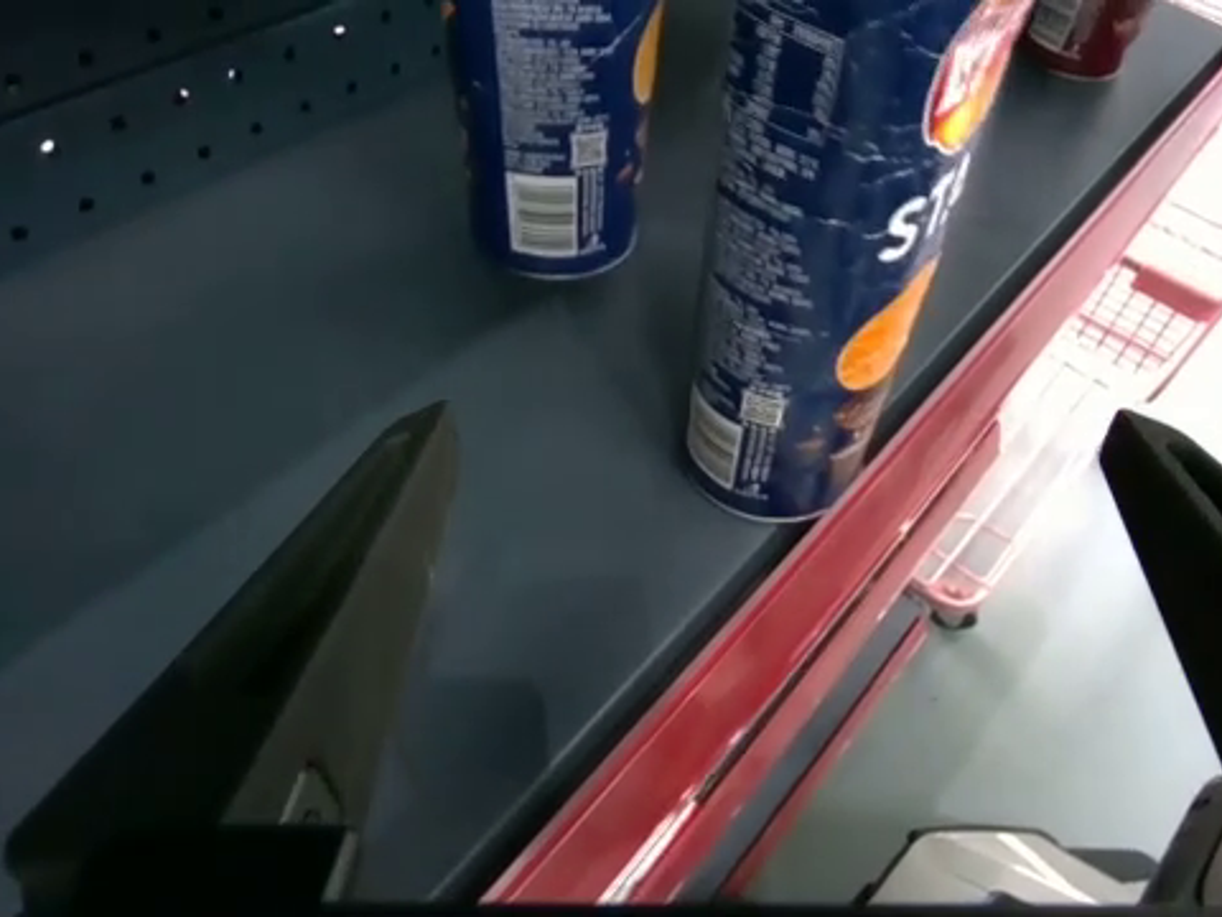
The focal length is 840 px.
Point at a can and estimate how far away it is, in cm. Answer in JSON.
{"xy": [553, 75], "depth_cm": 28.9}
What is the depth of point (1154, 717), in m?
1.30
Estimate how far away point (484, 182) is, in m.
0.33
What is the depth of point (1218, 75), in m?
0.52
